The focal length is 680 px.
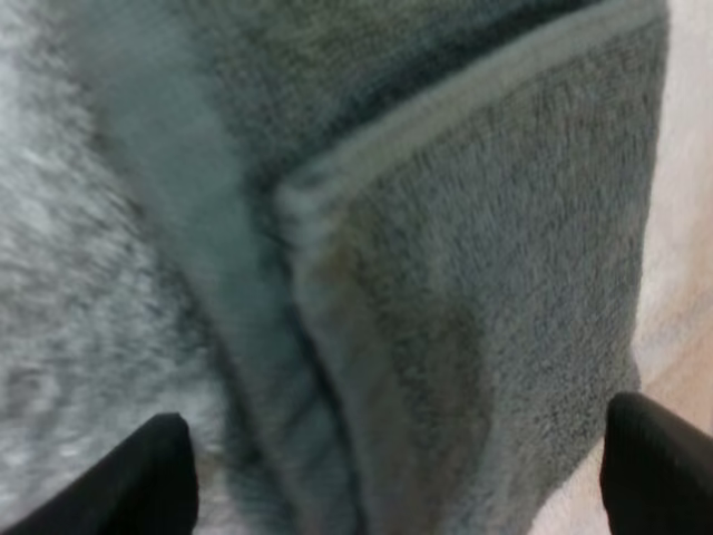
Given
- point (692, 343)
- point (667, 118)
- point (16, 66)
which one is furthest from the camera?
point (692, 343)

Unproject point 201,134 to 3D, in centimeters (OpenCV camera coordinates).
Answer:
(-2.6, -2.2, 10.2)

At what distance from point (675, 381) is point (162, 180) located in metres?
0.238

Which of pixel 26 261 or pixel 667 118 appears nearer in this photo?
pixel 26 261

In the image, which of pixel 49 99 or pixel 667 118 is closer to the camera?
pixel 49 99

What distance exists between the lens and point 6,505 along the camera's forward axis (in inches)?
3.33

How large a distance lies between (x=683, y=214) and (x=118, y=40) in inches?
8.90

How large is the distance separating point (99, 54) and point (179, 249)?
0.029 m

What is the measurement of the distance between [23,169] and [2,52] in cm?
1.4

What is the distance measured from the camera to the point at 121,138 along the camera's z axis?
0.306 feet

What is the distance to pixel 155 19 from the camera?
0.311 feet

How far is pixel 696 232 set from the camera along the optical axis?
27.3cm

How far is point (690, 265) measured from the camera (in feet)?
0.890

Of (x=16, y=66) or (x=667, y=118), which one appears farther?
(x=667, y=118)

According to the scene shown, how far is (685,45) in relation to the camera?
0.782ft

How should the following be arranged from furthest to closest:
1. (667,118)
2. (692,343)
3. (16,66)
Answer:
(692,343) > (667,118) > (16,66)

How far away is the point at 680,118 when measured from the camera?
244mm

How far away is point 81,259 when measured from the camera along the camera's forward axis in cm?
9.0

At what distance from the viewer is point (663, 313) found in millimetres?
255

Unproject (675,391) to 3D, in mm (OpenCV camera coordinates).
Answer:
(122, 45, 275)

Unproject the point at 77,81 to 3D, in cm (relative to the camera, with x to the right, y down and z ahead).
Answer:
(-3.8, -2.5, 8.7)

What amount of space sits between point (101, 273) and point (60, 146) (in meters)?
0.017
